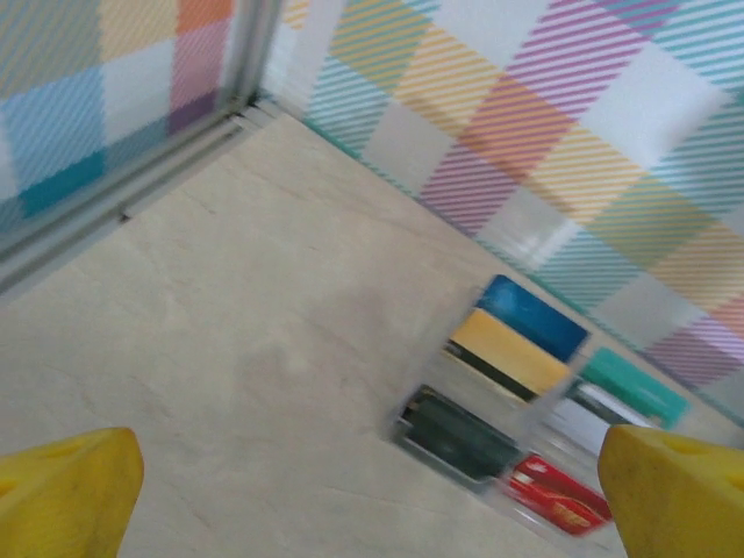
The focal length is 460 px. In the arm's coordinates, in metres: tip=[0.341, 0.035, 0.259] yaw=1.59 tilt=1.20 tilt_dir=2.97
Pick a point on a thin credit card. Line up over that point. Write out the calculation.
Thin credit card: at (507, 301)
Where the gripper would land: below the picture
Gap right in the picture ≈ 0.174 m
Gap up in the picture ≈ 0.177 m
Picture right, in the arm's axes = (cos(yaw), sin(yaw)) = (cos(1.59), sin(1.59)) = (-0.019, 1.000)
Picture up, in the arm's axes = (-sin(yaw), cos(yaw)) = (-1.000, -0.019)
Move = gap right · picture right + gap up · picture up = 0.174 · (-0.019, 1.000) + 0.177 · (-1.000, -0.019) = (-0.180, 0.171) m
Goal = tip + move = (0.341, 0.035) + (-0.180, 0.171) = (0.161, 0.206) m
Distance to move = √((-0.180)² + 0.171²) = 0.248 m
Lined up to begin with (within 0.02 m)? 0.248 ≥ 0.02, so no
